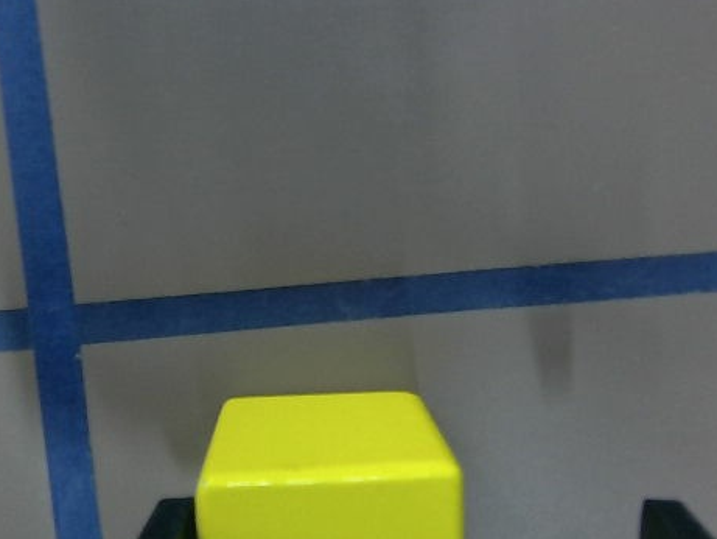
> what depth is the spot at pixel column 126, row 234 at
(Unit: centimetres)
Around 17.1 centimetres
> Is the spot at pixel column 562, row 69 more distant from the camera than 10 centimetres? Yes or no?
Yes
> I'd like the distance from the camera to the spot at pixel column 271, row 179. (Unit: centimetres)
Around 17.2 centimetres
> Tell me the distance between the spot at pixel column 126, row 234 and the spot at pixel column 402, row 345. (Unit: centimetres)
Around 7.2 centimetres
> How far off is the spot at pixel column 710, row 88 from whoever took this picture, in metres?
Around 0.177 metres
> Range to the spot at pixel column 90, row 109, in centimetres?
Around 16.7 centimetres
